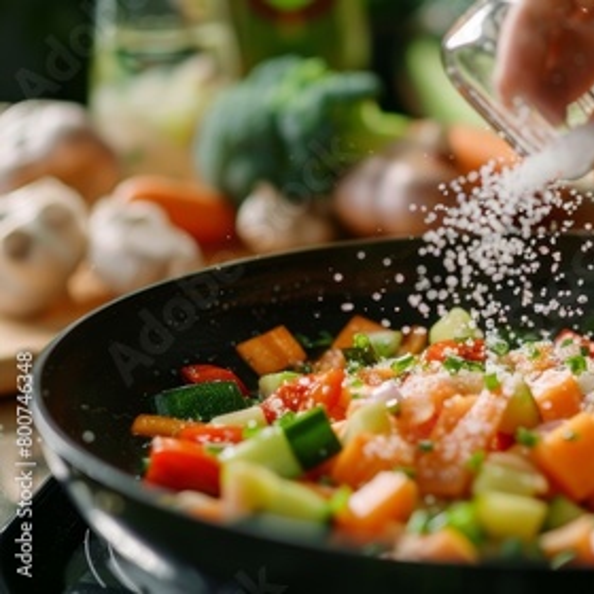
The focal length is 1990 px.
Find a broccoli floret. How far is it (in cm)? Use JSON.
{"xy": [291, 128], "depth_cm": 93.9}
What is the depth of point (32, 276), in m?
0.793
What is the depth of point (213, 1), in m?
1.006
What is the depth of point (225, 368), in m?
0.653
